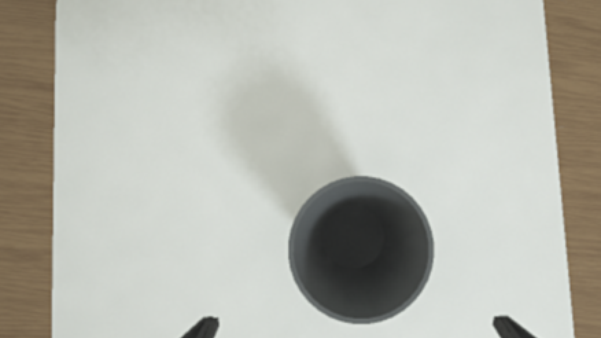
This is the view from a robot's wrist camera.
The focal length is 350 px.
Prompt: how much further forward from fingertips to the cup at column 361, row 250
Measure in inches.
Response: 5.6 inches.

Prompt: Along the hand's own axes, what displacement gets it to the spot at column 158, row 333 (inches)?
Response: 5.9 inches left / 4.6 inches down / 4.8 inches forward.

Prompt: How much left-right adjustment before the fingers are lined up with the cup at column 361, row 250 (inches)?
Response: 0.5 inches right.

